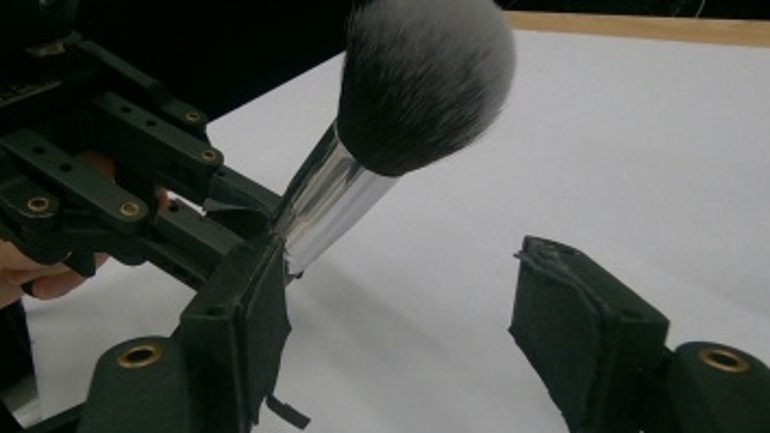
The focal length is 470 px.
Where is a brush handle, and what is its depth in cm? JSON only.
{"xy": [336, 190], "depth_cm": 11.5}
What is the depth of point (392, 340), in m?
0.220
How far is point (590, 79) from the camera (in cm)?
35.7
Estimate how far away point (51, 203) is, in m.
0.126
